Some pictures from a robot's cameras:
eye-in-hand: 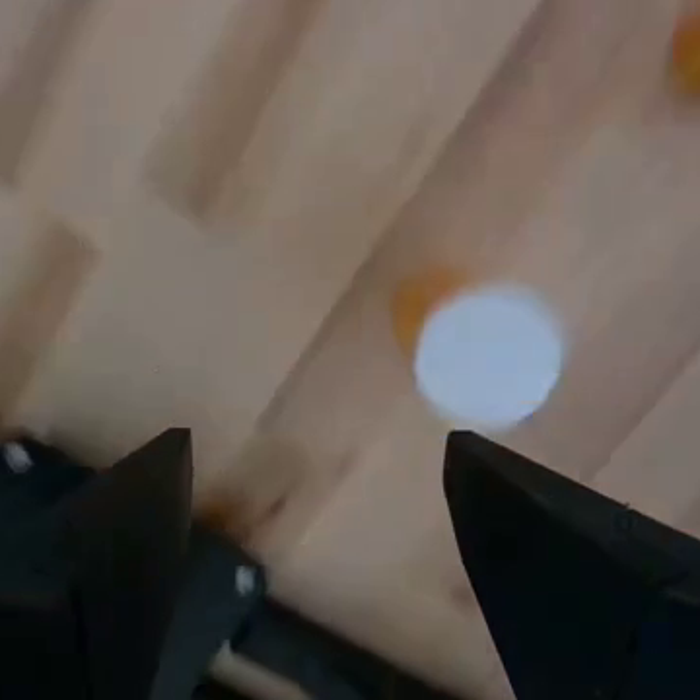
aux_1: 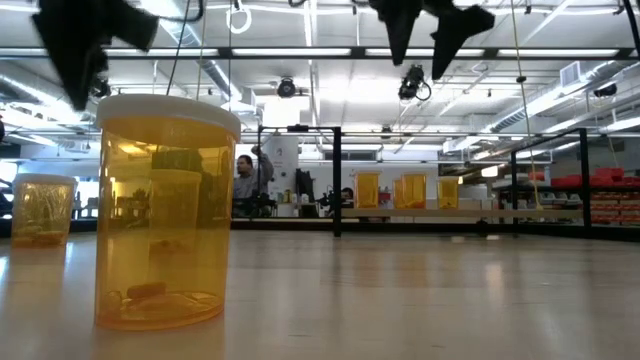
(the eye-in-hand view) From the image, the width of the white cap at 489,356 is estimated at 4.6 cm.
